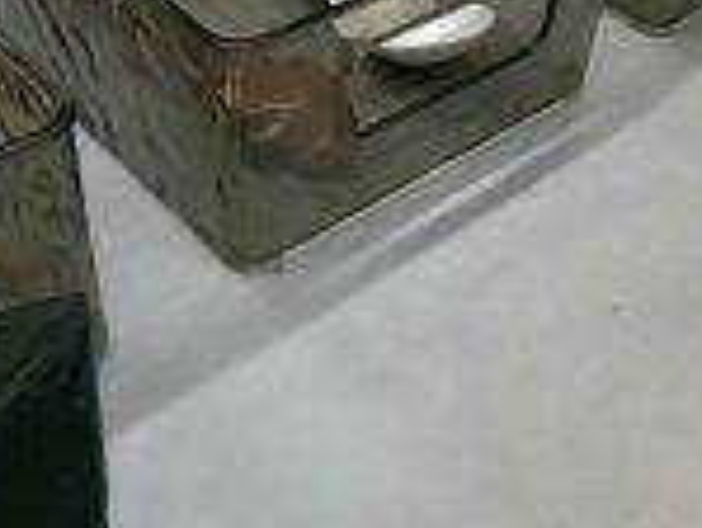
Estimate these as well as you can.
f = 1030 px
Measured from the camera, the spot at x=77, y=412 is 92 mm away.
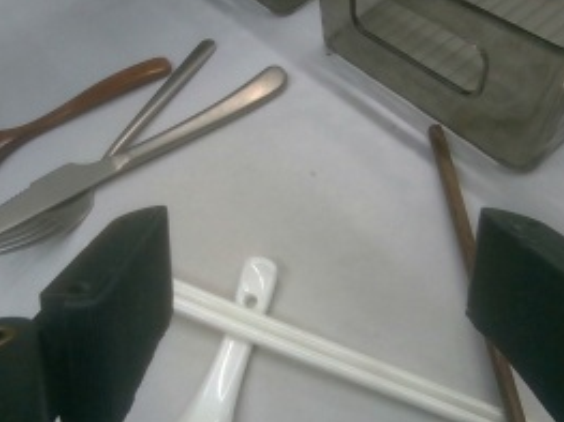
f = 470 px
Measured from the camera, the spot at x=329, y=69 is 288 mm away.
